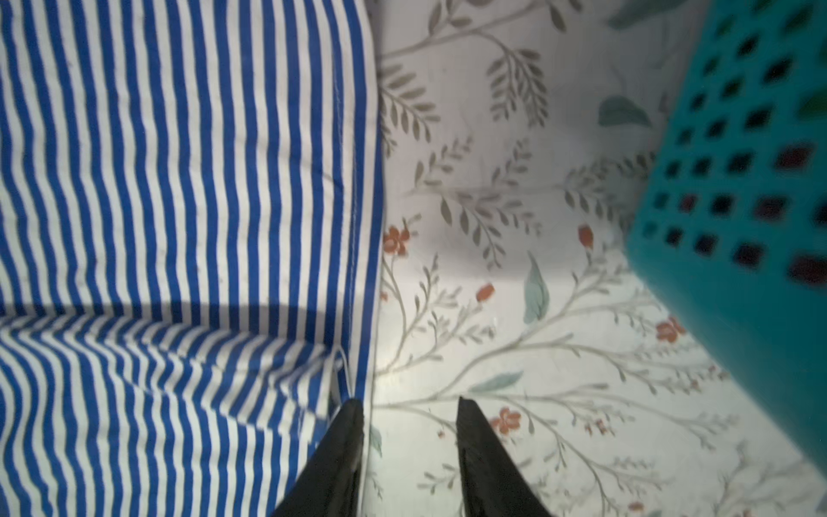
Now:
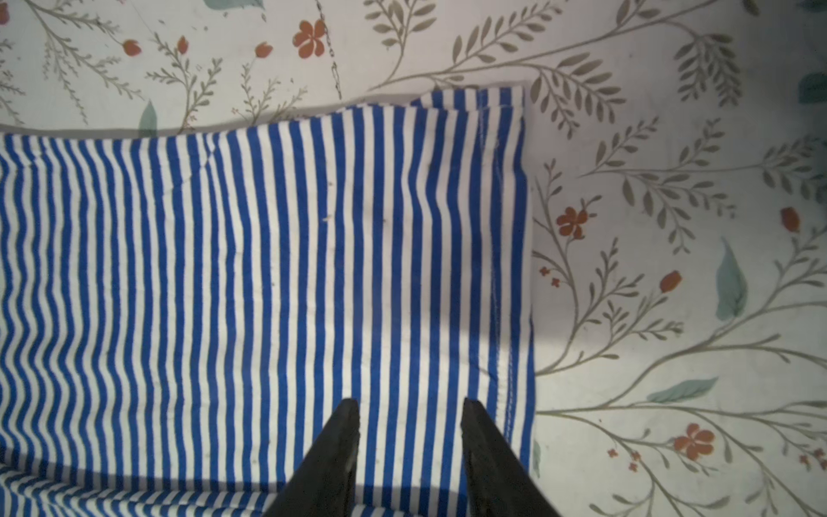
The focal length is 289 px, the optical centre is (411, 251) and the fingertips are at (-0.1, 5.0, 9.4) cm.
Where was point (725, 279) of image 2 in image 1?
[531, 290]
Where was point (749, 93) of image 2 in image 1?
[554, 114]
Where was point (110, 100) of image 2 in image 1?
out of view
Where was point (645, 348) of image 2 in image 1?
[464, 350]
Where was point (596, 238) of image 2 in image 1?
[418, 254]
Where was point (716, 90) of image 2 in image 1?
[525, 110]
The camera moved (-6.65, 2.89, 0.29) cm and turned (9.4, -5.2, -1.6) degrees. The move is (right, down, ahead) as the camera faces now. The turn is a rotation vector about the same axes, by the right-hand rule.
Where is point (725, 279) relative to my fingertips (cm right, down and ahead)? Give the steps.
Same point in image 1: (531, 290)
Lens distortion: small
With the camera's turn undone = (531, 290) rotated by (-9.4, 5.2, 1.6) degrees = (567, 347)
Disparity in x = 567 - 725 = -158 px
Pixels from centre = 567 - 411 = 156 px
Depth = (focal length * move right - pixels from centre * move ahead) / disparity = (289 * (-6.65) - 156 * 0.29) / (-158) = (-1921.85 - 45.24) / (-158) = -1967.09 / (-158) = 12.4 cm
Right of the camera ≈ 13.6 cm
Down from the camera ≈ 1.1 cm
Offset = (right, down, depth) - fingertips = (13.6, 1.1, 12.4) - (-0.1, 5.0, 9.4) = (13.7, -3.9, 3.0) cm
Would the fingertips close on that exact spot? no
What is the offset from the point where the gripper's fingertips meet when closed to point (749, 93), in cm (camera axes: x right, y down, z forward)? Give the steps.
Same point in image 1: (554, 114)
Lens distortion: small
With the camera's turn undone = (554, 114) rotated by (-9.4, 5.2, 1.6) degrees = (581, 167)
Disparity in x = 581 - 749 = -168 px
Pixels from centre = 581 - 411 = 170 px
Depth = (focal length * move right - pixels from centre * move ahead) / disparity = (289 * (-6.65) - 170 * 0.29) / (-168) = (-1921.85 - 49.3) / (-168) = -1971.15 / (-168) = 11.7 cm
Right of the camera ≈ 13.8 cm
Down from the camera ≈ -6.0 cm
Offset = (right, down, depth) - fingertips = (13.8, -6.0, 11.7) - (-0.1, 5.0, 9.4) = (13.9, -11.0, 2.3) cm
Would the fingertips close on that exact spot? no
